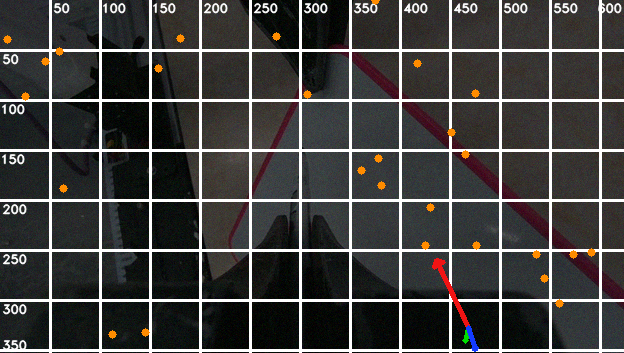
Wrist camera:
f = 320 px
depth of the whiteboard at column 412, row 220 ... 22.7 cm
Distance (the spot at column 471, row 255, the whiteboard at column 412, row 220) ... 4.3 cm
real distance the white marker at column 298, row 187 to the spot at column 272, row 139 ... 32.3 cm
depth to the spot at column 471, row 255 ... 20.6 cm
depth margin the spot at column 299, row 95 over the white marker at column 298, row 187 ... 10.3 cm
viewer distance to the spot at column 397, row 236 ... 23.9 cm
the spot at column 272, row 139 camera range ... 46.8 cm
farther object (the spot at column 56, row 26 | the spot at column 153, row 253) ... The spot at column 153, row 253
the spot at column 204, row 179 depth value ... 46.8 cm
